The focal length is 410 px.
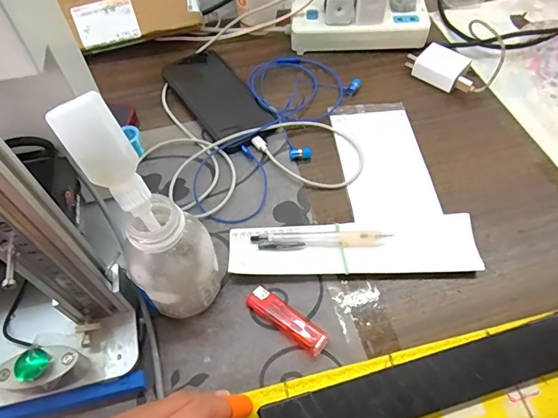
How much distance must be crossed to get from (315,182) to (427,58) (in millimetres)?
239

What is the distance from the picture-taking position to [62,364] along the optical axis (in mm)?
302

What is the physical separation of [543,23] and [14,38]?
0.66 m

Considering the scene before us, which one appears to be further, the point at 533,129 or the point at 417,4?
the point at 417,4

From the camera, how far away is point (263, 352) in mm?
354

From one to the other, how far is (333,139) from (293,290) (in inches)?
7.83

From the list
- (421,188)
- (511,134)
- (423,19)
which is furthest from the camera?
(423,19)

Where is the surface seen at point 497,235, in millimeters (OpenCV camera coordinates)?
(225, 27, 417)

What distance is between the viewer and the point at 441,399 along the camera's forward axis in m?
0.32

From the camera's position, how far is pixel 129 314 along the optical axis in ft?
1.15

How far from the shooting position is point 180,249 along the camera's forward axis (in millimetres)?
297

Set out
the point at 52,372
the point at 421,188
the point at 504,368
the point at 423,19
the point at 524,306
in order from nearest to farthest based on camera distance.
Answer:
1. the point at 52,372
2. the point at 504,368
3. the point at 524,306
4. the point at 421,188
5. the point at 423,19

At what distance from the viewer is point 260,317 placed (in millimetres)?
370

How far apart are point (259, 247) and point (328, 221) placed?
0.253 feet

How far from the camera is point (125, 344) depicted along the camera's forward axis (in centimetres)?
33.5

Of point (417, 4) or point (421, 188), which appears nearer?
point (421, 188)

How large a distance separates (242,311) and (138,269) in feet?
0.38

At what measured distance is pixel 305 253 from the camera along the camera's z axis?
398 mm

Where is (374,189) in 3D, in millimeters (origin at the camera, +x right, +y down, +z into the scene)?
(104, -21, 444)

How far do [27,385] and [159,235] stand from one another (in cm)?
15.2

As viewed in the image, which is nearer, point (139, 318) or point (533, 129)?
point (139, 318)

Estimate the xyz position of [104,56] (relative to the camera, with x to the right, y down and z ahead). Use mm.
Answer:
(-249, -217, 578)

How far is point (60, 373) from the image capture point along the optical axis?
0.30 m
